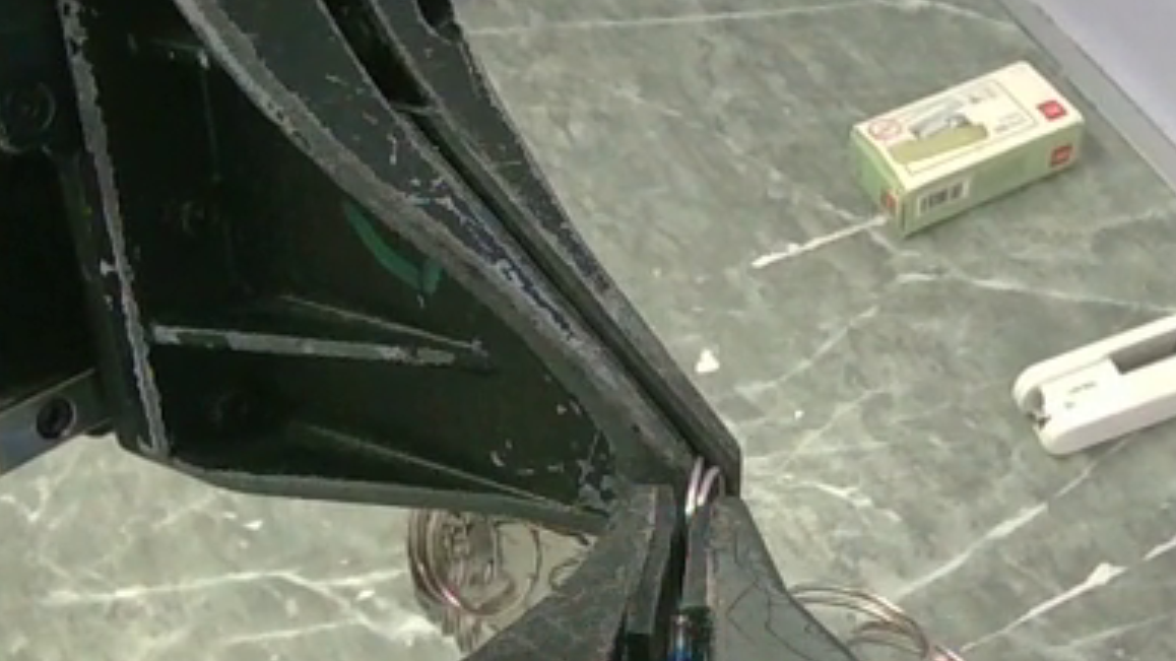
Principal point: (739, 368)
- With axes x forward, y left, z up, give the vector in inches that goes from the camera to the white stapler.
= (21.1, -6.2, -0.4)
